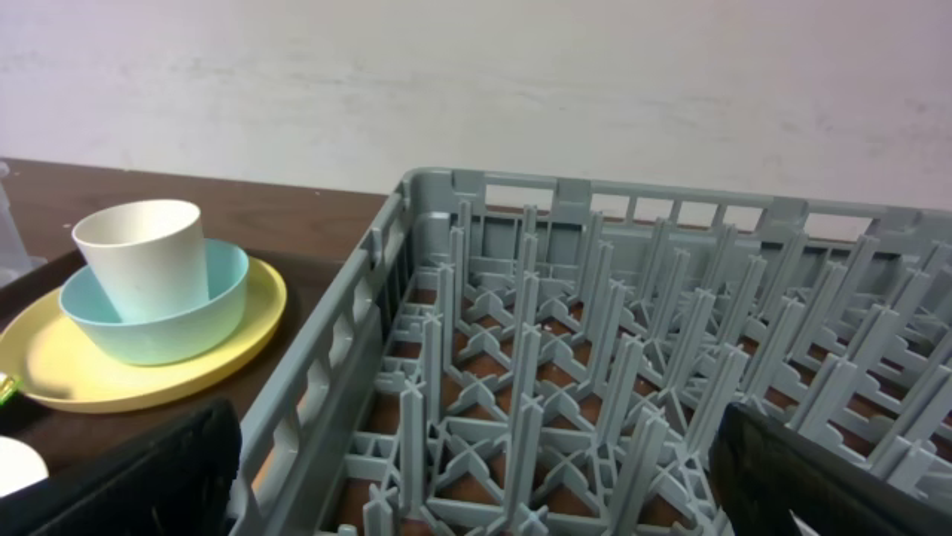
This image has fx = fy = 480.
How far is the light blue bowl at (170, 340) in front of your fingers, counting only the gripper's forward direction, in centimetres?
19.5

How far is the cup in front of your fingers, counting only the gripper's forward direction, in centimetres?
21.1

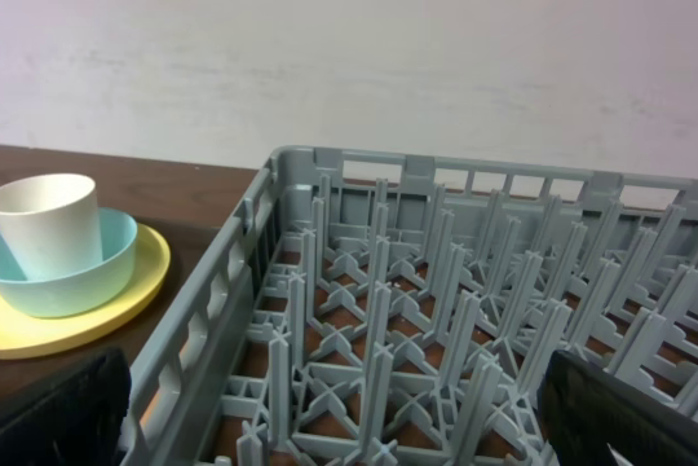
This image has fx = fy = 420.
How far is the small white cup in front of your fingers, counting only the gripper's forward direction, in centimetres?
21.4

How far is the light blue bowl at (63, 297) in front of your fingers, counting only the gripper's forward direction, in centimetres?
19.4

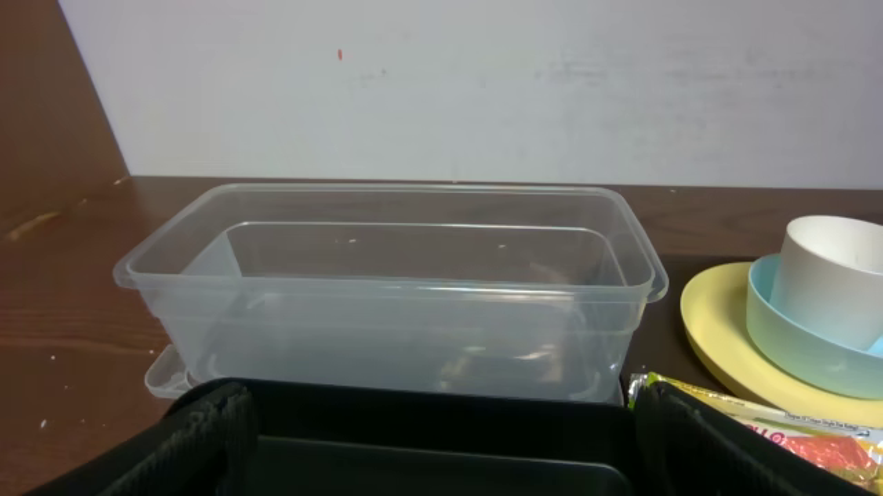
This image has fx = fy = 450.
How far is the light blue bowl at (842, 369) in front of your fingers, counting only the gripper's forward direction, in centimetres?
14.1

